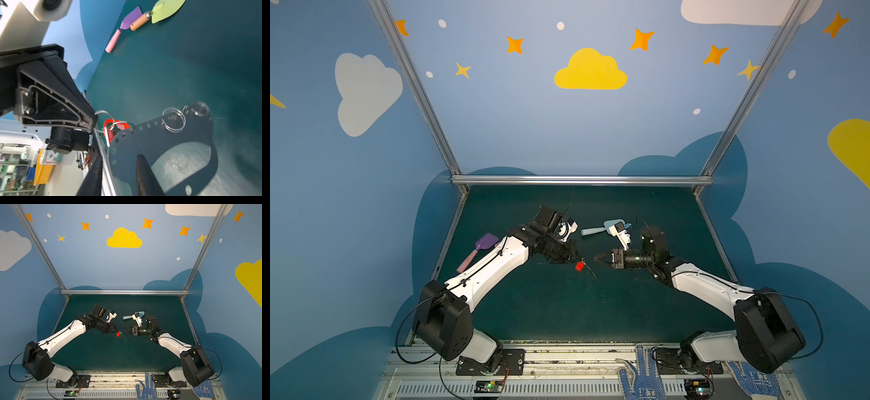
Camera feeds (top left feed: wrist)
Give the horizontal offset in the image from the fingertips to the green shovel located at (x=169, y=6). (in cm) 13.3 centimetres right.
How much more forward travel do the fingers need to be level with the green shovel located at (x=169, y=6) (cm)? 32.8 centimetres.
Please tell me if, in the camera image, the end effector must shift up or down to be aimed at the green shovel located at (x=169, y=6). Up.
